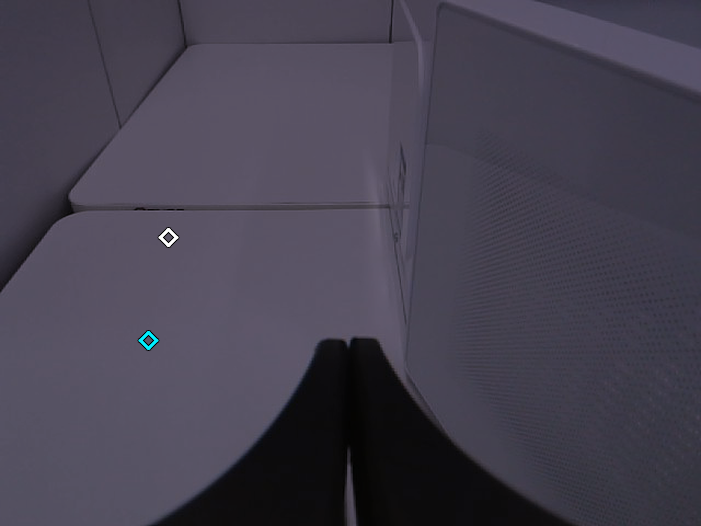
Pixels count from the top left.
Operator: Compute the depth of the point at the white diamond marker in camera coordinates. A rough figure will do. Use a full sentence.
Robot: Looking through the camera, the point at the white diamond marker is about 50 cm away.
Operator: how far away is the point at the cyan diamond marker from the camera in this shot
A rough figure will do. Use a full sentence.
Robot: Measured from the camera, the point at the cyan diamond marker is 40 cm away.
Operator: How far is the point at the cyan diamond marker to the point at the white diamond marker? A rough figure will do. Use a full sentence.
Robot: In the real scene, the point at the cyan diamond marker and the point at the white diamond marker are separated by 13 cm, point to point.
